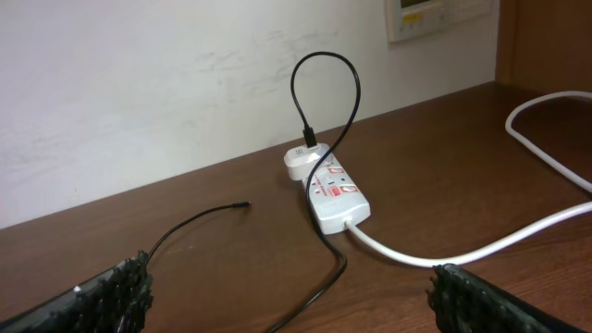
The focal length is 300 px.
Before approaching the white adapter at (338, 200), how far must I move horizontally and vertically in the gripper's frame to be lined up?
right: 5.4 cm, down: 12.3 cm
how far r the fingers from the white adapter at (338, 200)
28.4 cm
